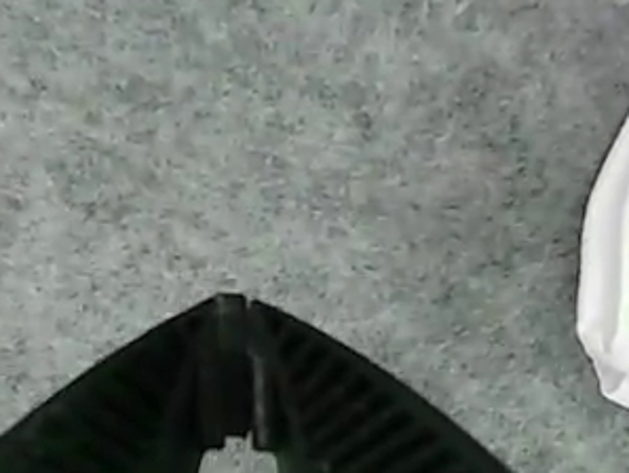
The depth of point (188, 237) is 169 mm.
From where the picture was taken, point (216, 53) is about 156 mm away.
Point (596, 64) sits 158 mm from the camera.
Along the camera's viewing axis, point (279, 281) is 173 mm out.
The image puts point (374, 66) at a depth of 158 mm.
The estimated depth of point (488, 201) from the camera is 167 mm.
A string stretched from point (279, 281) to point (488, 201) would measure 39 mm.
